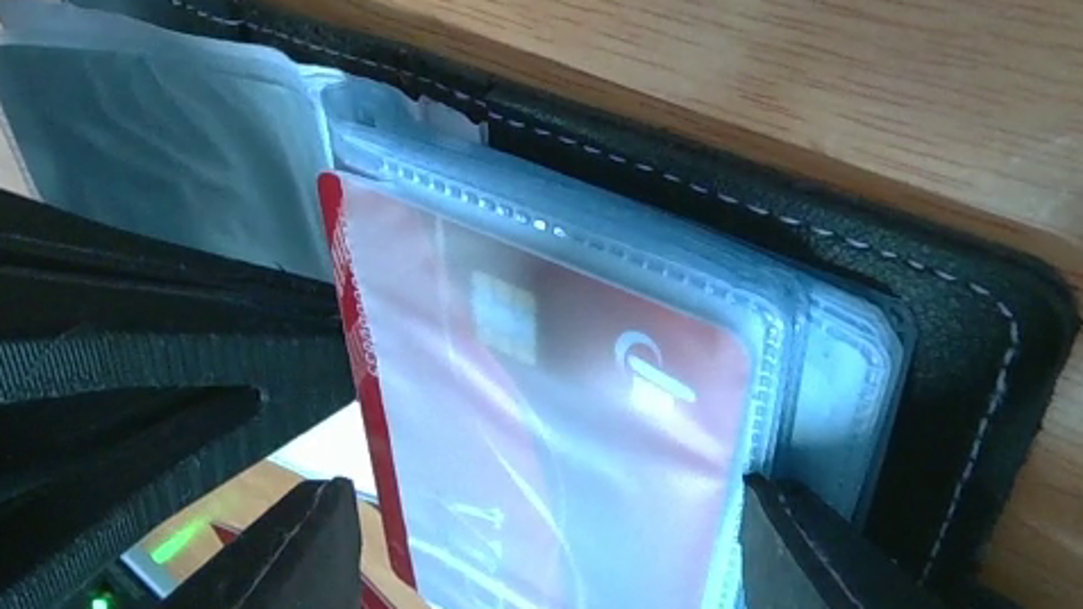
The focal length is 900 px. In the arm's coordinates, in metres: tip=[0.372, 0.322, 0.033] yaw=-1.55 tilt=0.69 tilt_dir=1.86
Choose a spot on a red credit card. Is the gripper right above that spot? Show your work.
Red credit card: pixel (555, 414)
Going straight down, the gripper lands at: (603, 470)
Gap right in the image ~ -0.006 m
Gap up in the image ~ 0.005 m
Image right, in the arm's axes = (cos(yaw), sin(yaw)) = (cos(-1.55), sin(-1.55)) = (0.021, -1.000)
Image up, in the arm's axes = (-sin(yaw), cos(yaw)) = (1.000, 0.021)
Move = gap right * image right + gap up * image up = -0.006 * (0.021, -1.000) + 0.005 * (1.000, 0.021) = (0.005, 0.006) m
Goal = tip + move = (0.372, 0.322) + (0.005, 0.006) = (0.377, 0.328) m
Distance to move = sqrt(0.005**2 + 0.006**2) = 0.008 m
Lined up (within 0.02 m)? 0.008 < 0.02, so yes
